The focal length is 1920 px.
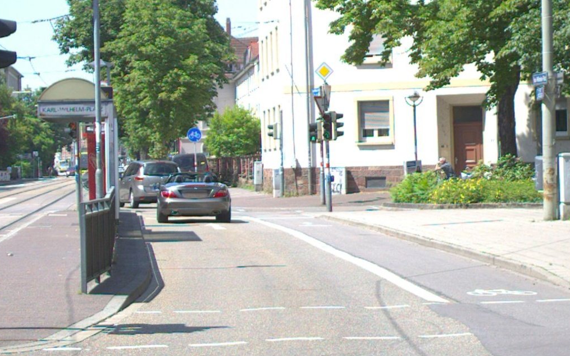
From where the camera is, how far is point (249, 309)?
20.4 m

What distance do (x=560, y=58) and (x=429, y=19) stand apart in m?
19.6

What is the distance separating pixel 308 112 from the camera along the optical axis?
72.3m

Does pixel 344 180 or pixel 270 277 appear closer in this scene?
pixel 270 277

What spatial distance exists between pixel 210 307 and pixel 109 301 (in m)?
1.14

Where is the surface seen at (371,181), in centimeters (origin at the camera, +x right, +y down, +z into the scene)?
(323, 13, 7167)

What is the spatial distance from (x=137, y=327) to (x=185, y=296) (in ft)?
14.6

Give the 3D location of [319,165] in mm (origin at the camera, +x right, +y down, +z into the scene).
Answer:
(1313, -451, 72198)

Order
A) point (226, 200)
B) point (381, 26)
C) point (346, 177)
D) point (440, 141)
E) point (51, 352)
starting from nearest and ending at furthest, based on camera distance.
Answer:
point (51, 352) < point (226, 200) < point (346, 177) < point (381, 26) < point (440, 141)

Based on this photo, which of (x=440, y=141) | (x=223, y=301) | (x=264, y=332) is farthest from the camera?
(x=440, y=141)

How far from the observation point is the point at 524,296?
73.4 ft

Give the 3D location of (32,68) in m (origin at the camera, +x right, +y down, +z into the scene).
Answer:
(-2.18, -0.94, 16.66)

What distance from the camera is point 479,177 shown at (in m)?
59.5

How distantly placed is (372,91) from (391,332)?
54171 mm

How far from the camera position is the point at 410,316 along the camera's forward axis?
19503 millimetres

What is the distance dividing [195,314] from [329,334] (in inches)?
116

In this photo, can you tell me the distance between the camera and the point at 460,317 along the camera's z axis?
62.8 ft

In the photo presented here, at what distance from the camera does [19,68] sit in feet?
54.7

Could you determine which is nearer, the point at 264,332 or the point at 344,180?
the point at 264,332

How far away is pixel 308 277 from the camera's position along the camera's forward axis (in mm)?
25511

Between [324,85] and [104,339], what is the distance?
2212 inches

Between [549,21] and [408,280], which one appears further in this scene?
[549,21]

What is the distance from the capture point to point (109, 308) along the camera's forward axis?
1973cm
